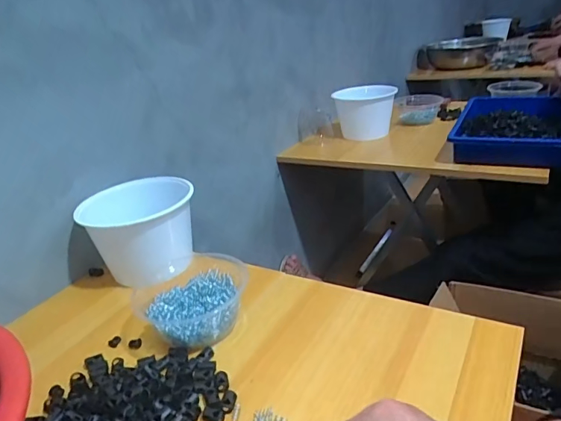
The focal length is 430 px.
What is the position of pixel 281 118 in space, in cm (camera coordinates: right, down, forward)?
(0.3, -23.2, 109.1)

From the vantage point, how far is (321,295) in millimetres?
563

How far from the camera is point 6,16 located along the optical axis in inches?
20.91

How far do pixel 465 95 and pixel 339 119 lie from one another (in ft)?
3.716

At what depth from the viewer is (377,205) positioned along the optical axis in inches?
65.83

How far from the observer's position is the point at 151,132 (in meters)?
0.734

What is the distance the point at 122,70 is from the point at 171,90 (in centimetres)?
10.4

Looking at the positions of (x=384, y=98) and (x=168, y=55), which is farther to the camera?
(x=384, y=98)

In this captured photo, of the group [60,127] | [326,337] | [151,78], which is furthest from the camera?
[151,78]

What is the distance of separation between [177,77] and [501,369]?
0.673 m

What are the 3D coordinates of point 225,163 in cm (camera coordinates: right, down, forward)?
(-12.0, -10.2, 94.7)

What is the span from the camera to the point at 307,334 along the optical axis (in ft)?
1.637

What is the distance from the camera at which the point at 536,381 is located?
916 mm

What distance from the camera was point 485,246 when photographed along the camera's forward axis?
3.162ft

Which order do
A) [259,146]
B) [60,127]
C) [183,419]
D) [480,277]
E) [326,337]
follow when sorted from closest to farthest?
[183,419]
[326,337]
[60,127]
[480,277]
[259,146]

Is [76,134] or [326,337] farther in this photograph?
[76,134]

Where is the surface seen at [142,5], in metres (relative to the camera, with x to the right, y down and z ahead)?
(-0.217, -0.323, 0.685)

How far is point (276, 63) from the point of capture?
1.049 m

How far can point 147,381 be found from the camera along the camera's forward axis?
444mm

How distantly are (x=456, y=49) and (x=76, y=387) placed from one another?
1839 millimetres

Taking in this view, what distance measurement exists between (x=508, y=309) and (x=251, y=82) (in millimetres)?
737

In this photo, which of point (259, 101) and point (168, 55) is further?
point (259, 101)

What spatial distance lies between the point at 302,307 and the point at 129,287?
0.259 metres
